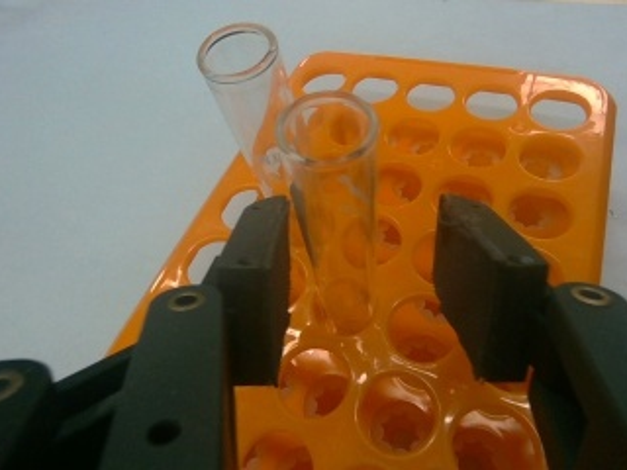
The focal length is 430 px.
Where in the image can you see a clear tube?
(334, 206)

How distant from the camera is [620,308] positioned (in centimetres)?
6.5

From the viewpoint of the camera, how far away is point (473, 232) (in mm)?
79

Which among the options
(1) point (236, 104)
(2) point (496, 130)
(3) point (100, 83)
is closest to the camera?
(1) point (236, 104)

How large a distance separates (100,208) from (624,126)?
26.4 cm

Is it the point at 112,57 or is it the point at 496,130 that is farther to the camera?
the point at 112,57

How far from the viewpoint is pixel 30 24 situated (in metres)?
0.371

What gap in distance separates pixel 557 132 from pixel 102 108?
266mm

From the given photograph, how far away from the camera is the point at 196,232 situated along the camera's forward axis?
0.145 m

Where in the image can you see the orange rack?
(565, 126)

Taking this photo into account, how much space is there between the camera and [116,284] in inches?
7.95

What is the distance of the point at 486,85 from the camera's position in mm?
157

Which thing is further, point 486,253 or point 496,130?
point 496,130

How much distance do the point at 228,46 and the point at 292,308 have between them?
0.231ft

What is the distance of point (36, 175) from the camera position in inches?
10.16

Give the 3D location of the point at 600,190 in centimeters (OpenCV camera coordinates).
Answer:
(8.6, -1.3, 12.2)

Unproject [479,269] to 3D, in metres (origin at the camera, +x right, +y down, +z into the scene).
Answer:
(0.030, 0.006, 0.075)

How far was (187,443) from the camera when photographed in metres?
0.045

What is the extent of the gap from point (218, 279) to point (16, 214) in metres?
0.227
